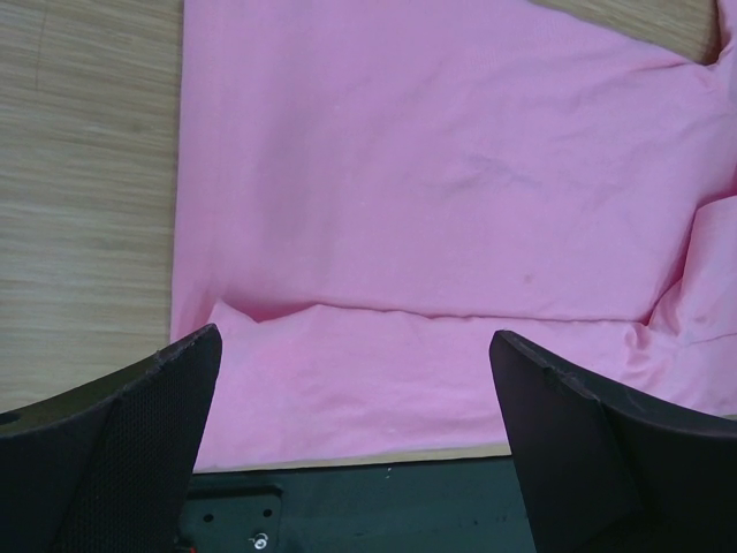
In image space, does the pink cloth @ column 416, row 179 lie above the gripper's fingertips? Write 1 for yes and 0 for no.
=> 1
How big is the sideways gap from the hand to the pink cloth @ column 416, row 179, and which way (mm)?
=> 37 millimeters to the right
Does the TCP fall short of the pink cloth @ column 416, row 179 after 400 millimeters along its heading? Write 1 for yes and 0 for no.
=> 0
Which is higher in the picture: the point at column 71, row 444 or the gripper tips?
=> the gripper tips
